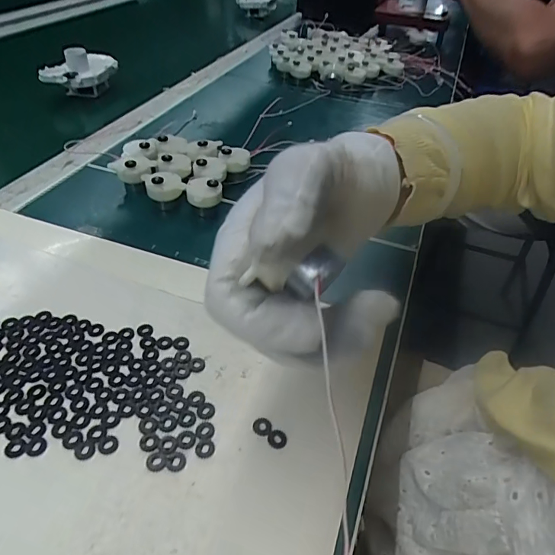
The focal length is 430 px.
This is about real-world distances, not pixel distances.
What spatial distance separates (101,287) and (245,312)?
201mm

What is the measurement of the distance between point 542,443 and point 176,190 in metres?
0.323

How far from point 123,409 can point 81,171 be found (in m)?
0.291

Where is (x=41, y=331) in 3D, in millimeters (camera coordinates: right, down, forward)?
(-159, 36, 288)

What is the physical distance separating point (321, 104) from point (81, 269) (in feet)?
1.282

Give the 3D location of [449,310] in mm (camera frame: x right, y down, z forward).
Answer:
(446, 86, 1108)

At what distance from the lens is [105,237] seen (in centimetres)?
36.1

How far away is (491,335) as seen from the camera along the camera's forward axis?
1134mm

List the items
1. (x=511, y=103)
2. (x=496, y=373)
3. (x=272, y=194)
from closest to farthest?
(x=272, y=194), (x=511, y=103), (x=496, y=373)

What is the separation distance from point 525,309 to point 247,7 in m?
0.964

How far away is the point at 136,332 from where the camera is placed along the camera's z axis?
11.46 inches

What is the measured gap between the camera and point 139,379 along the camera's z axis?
0.869ft

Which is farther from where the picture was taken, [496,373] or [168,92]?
[168,92]

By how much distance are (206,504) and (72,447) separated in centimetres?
8.0

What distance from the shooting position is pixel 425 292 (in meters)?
1.079

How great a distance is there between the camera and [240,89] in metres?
0.602

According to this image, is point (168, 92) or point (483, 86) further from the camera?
point (483, 86)

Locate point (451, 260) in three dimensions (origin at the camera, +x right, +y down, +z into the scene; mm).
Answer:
(412, -41, 1008)

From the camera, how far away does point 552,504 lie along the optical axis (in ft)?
0.718

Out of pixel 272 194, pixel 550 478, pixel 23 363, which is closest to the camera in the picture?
pixel 272 194

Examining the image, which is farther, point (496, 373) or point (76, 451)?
point (496, 373)

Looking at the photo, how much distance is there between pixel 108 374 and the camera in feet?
0.874

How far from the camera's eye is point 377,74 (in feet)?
2.115
